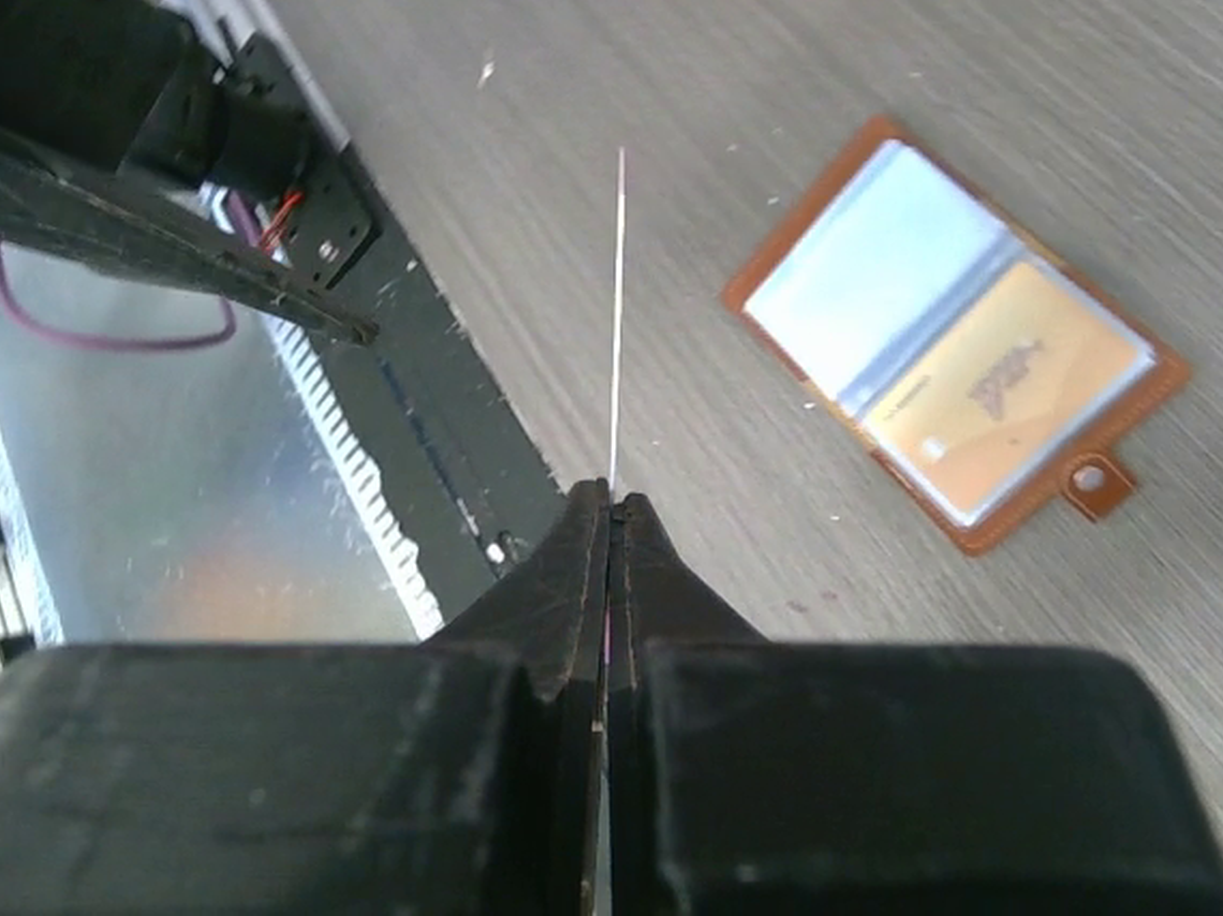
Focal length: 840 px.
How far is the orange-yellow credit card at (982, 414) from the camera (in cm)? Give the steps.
Actual span ≈ 9.2 cm
Opposite edges: (915, 482), (1094, 303)
Span in pixels = √((1094 − 915)² + (482 − 303)²) = 253 px
Depth = focal length × actual span / span in pixels = 840 × 9.2 / 253 = 30.5 cm
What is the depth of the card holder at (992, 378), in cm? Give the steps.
Actual span ≈ 17.4 cm
Opposite edges: (790, 212), (1125, 499)
Span in pixels = √((1125 − 790)² + (499 − 212)²) = 441 px
Depth = focal length × actual span / span in pixels = 840 × 17.4 / 441 = 33.1 cm
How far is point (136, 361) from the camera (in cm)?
64.0
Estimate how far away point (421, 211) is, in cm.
49.3
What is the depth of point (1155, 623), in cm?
29.6
